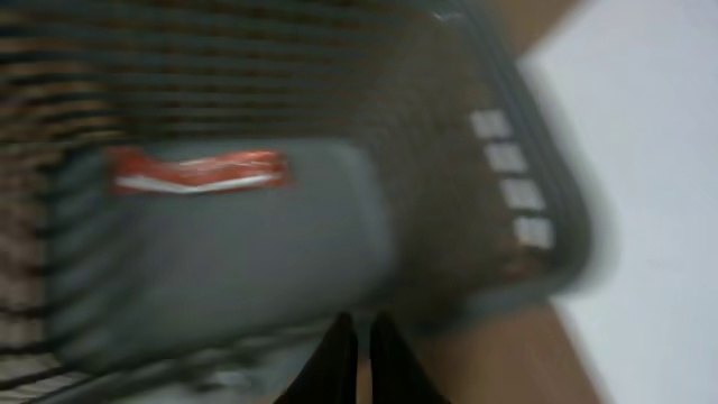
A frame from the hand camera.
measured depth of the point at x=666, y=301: 46.3 cm
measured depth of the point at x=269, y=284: 37.1 cm
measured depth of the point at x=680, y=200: 43.8 cm
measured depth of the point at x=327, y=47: 31.1 cm
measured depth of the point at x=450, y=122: 33.0 cm
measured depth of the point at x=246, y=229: 38.4 cm
